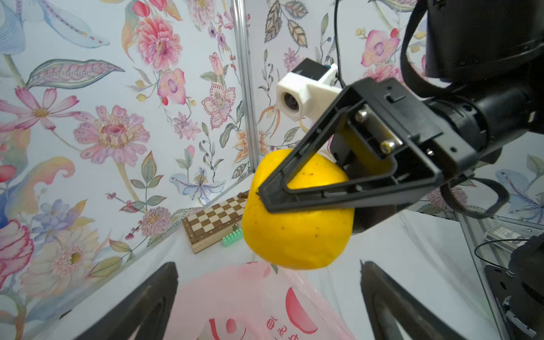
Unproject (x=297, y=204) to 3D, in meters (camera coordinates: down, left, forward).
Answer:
(0.017, -0.013, 0.090)

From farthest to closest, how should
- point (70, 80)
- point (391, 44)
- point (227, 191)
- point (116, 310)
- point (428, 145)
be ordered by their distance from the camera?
point (227, 191)
point (391, 44)
point (70, 80)
point (428, 145)
point (116, 310)

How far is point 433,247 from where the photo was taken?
0.45 metres

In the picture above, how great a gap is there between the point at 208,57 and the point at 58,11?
351 mm

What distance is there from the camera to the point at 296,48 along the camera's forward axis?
0.65m

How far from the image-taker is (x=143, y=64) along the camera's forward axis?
0.49 meters

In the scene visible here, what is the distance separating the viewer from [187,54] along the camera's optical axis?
23.04 inches

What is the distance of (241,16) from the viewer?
700mm

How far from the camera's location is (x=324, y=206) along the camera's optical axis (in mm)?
90

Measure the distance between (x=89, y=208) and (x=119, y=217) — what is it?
0.07 metres

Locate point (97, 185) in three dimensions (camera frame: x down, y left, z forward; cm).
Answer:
(4.3, 40.6, 44.8)

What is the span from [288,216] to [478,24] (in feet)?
0.51

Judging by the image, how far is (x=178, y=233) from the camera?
562mm

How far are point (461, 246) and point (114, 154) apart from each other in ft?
2.82

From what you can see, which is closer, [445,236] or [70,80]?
[70,80]

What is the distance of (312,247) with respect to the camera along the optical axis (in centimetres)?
9.8

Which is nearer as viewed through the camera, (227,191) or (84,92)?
(84,92)

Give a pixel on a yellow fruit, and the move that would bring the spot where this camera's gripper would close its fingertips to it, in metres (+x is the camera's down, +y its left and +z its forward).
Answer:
[297, 235], offset (-0.018, -0.014, 0.000)
